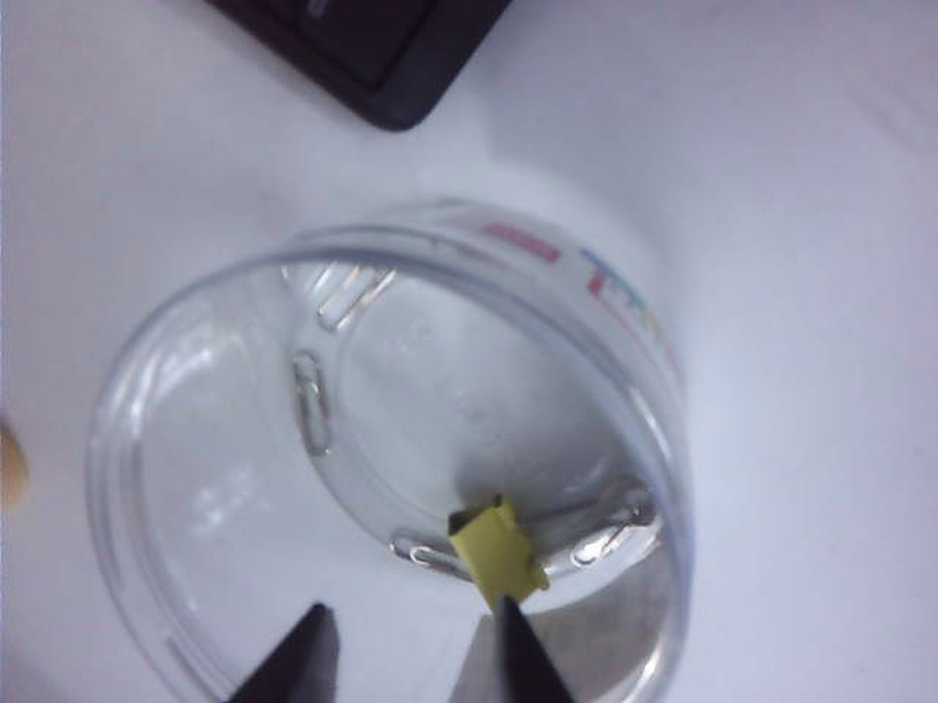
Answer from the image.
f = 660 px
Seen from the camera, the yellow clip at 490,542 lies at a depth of 15.7 centimetres.
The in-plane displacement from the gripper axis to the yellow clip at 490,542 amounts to 1.1 centimetres right and 3.6 centimetres down.
